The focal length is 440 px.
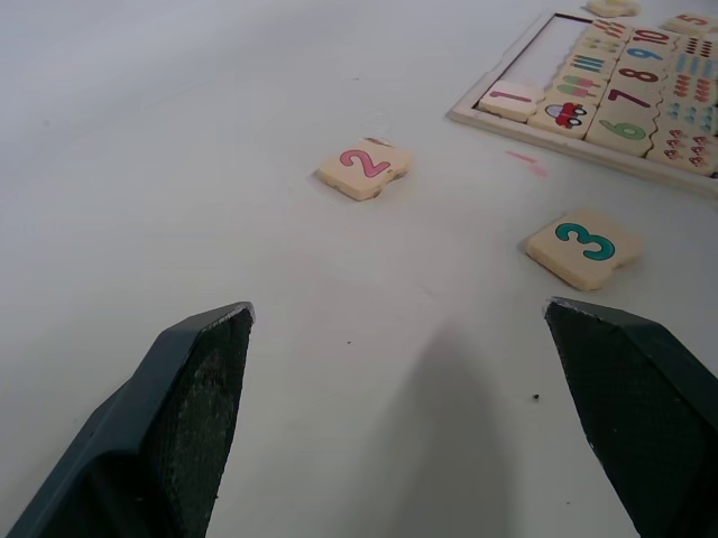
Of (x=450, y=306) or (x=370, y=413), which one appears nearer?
(x=370, y=413)

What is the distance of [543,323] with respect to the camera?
0.138m

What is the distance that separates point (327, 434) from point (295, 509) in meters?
0.019

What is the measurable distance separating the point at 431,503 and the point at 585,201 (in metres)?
0.138

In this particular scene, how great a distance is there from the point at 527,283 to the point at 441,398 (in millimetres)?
55

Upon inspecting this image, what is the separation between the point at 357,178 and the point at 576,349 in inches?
4.55

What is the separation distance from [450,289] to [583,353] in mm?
61

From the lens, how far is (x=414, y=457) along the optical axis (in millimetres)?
108

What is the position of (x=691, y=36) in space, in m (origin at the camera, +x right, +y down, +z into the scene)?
(0.250, -0.176, 0.327)

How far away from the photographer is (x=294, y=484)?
0.335 feet

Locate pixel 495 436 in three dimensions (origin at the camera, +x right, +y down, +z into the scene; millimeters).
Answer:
(35, 43, 112)

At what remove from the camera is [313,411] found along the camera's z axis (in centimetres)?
11.4

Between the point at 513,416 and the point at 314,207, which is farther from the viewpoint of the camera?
the point at 314,207

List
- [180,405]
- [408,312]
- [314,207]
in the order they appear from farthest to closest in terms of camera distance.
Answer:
[314,207] → [408,312] → [180,405]

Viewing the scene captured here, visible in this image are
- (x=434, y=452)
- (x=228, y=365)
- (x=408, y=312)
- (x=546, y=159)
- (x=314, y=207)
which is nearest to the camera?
(x=228, y=365)

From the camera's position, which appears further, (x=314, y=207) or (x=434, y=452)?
(x=314, y=207)

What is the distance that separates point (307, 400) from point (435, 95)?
0.185 m

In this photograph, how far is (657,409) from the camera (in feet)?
0.216

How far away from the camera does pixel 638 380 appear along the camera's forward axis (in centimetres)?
7.0

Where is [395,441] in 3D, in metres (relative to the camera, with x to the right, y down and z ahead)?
(0.009, 0.043, 0.111)

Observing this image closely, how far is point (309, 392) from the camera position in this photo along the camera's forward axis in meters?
0.118

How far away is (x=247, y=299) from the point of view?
0.139 meters

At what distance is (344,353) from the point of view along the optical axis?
0.417 feet
